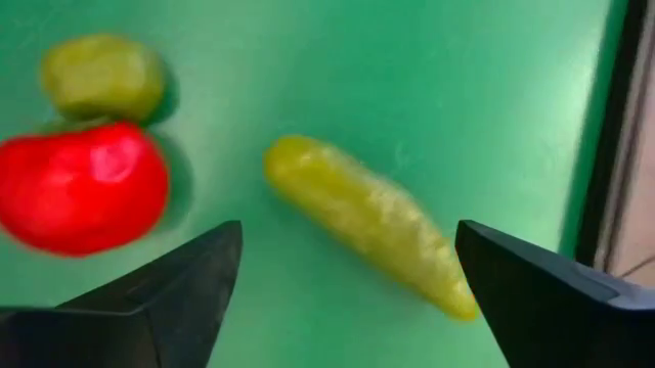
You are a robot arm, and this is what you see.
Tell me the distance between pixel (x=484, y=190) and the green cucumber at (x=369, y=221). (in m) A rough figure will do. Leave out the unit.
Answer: 0.12
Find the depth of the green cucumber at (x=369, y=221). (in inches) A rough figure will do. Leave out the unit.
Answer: 7
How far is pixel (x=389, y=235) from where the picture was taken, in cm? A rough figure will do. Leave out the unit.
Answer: 18
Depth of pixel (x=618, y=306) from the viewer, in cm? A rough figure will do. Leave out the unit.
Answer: 6
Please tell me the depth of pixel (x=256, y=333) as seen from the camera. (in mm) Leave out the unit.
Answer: 214
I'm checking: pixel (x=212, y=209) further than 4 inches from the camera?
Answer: yes
